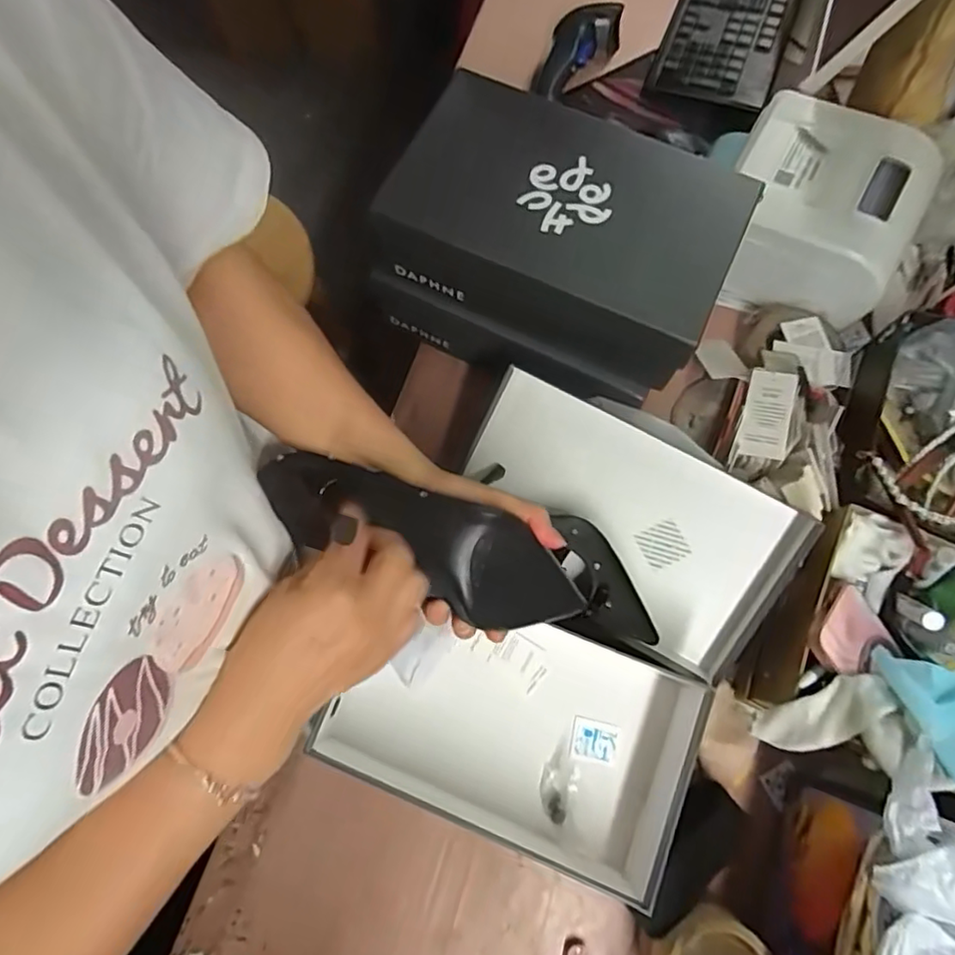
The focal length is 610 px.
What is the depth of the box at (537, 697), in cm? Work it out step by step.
Endpoints: (655, 435), (471, 829)
Actual size ≈ 39.6 cm
Size in the image = √((655 − 471)² + (829 − 435)²) = 435 px
Depth = focal length × actual size ÷ size in the image = 610 × 39.6 ÷ 435 = 55.5 cm
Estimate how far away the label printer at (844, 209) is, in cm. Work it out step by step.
Endpoints: (798, 92), (734, 308)
Actual size ≈ 24.1 cm
Size in the image = √((798 − 734)² + (308 − 92)²) = 225 px
Depth = focal length × actual size ÷ size in the image = 610 × 24.1 ÷ 225 = 65.3 cm
